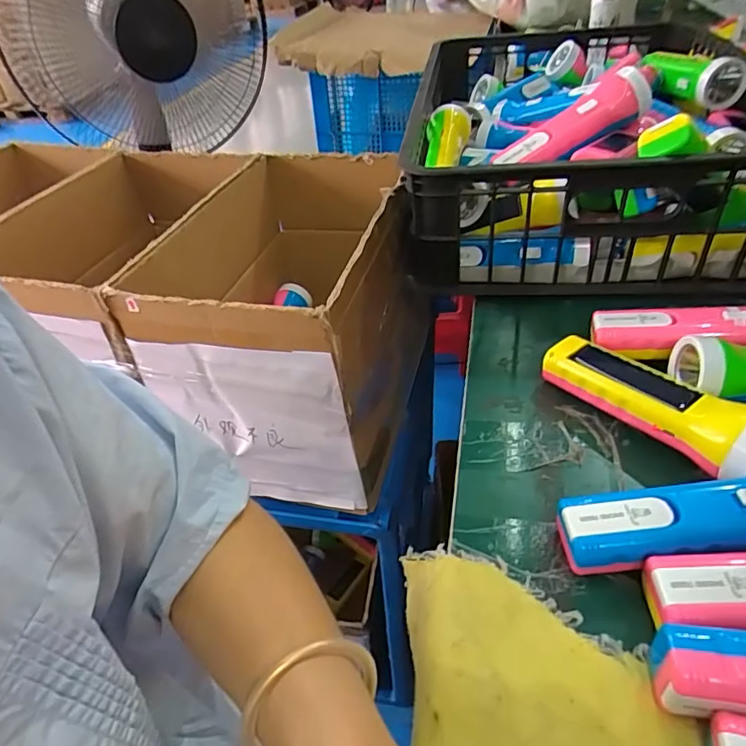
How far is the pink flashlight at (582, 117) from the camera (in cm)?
53.5
